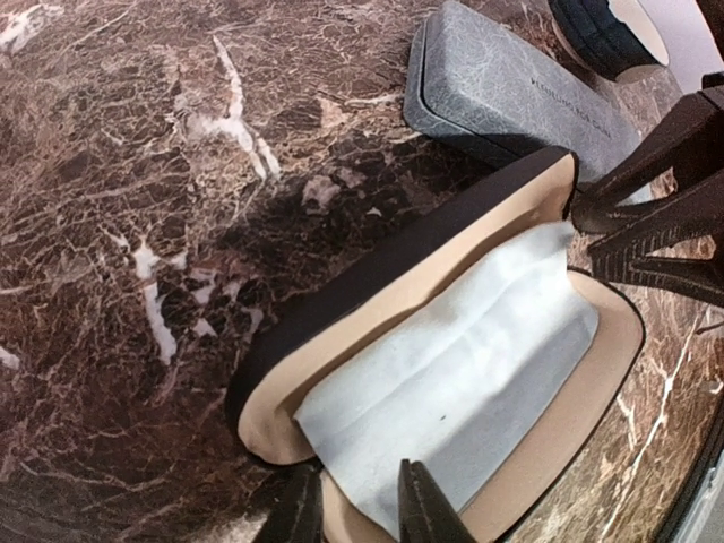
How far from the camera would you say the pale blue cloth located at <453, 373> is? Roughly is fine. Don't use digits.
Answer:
thirteen centimetres
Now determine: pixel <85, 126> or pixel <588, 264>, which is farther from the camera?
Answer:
pixel <588, 264>
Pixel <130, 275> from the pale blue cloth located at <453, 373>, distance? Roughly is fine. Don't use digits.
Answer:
eleven centimetres
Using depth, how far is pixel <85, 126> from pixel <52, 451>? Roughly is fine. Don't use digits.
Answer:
eleven centimetres
